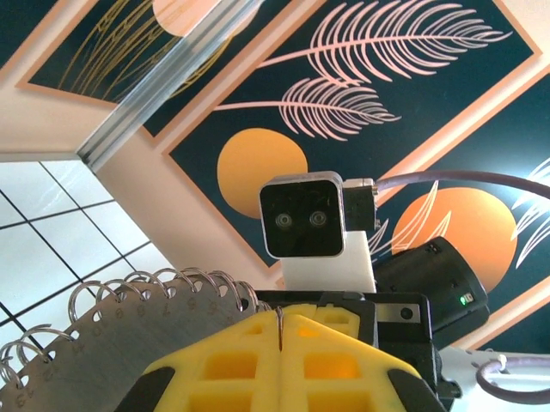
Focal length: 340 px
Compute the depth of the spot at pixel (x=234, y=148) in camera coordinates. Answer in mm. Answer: It's about 668 mm away.
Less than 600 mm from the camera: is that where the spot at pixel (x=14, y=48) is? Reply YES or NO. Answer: YES
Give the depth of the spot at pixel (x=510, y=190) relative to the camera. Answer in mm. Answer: Roughly 619 mm from the viewpoint.
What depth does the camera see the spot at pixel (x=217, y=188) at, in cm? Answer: Its depth is about 68.6 cm.
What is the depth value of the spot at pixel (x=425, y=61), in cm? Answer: Close to 59.9 cm.
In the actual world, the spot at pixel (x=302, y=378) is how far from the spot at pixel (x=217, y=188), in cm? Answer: Close to 63.9 cm.
